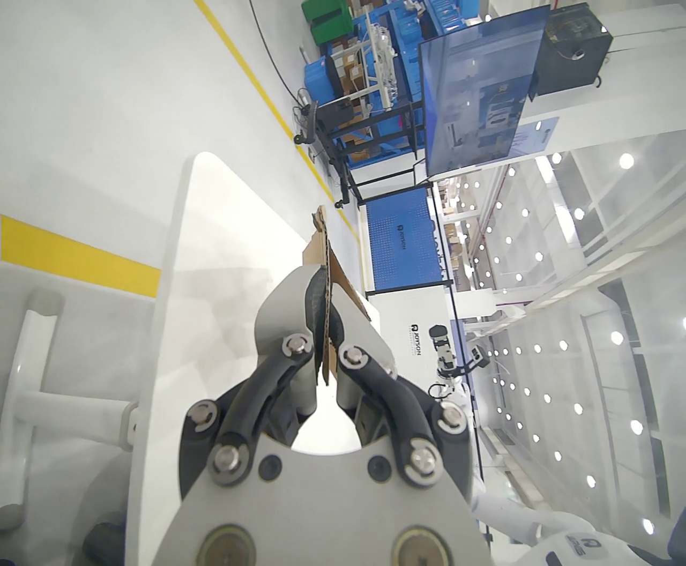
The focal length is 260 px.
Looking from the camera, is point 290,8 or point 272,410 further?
point 290,8

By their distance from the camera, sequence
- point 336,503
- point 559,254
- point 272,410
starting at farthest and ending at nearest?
point 559,254, point 272,410, point 336,503

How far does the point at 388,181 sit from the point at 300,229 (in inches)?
98.87

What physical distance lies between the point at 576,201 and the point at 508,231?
1.499 m

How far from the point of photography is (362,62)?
258.7 cm

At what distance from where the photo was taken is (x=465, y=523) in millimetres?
48

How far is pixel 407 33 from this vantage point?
9.132ft

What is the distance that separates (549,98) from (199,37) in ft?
11.740

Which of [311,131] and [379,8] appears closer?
[311,131]

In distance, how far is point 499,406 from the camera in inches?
247.54

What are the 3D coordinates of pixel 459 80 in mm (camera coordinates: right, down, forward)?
(990, -1561, 1831)

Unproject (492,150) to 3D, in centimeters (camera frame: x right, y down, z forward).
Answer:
(167.4, -139.4, 252.3)

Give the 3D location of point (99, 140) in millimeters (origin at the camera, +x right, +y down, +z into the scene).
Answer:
(-669, -432, 702)

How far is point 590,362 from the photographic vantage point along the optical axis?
4069 mm

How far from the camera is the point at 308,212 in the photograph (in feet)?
7.115

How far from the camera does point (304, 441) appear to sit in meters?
0.384

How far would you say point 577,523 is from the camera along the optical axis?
21.15 inches

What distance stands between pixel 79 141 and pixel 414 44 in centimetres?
358.6

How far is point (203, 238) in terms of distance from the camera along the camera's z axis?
9.63 inches

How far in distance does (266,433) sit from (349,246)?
330.0 centimetres

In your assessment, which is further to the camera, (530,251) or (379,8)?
(530,251)

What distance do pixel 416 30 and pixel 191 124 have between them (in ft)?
10.662

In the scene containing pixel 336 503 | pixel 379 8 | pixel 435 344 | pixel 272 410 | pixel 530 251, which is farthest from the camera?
pixel 530 251
